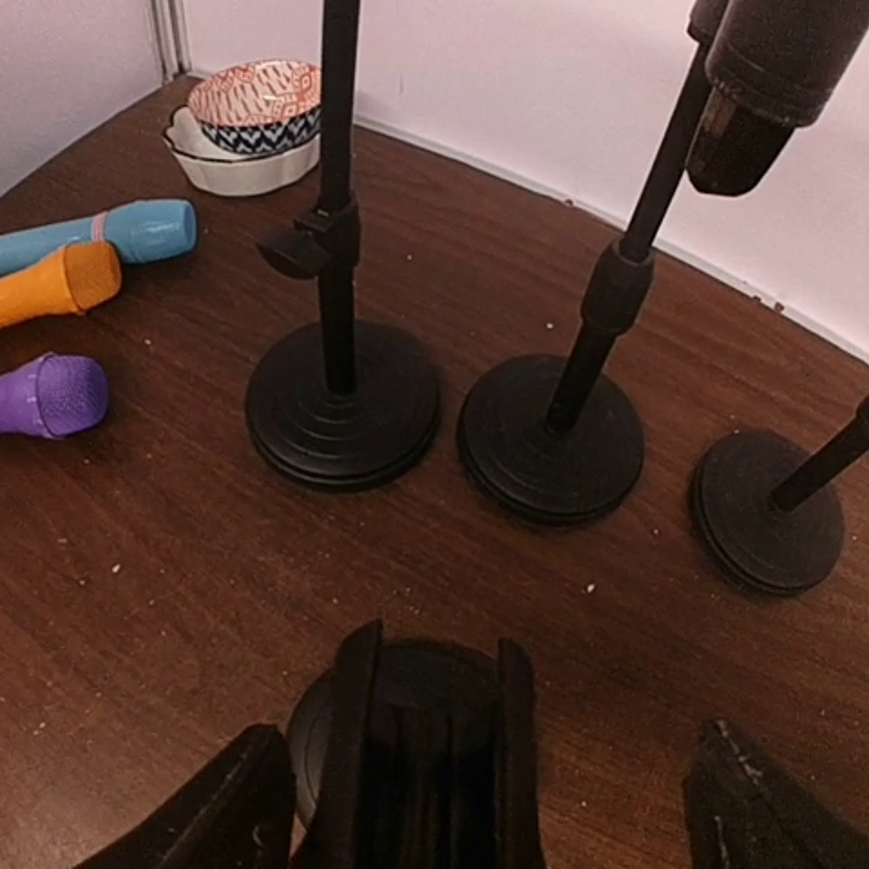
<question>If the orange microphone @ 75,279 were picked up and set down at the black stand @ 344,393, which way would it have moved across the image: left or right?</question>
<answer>right</answer>
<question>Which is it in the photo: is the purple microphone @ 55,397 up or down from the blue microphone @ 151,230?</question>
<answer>down</answer>
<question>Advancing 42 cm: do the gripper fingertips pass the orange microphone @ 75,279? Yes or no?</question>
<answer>Yes</answer>
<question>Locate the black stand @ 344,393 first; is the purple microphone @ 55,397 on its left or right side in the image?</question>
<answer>left</answer>
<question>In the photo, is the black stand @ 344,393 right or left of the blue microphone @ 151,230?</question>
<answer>right</answer>
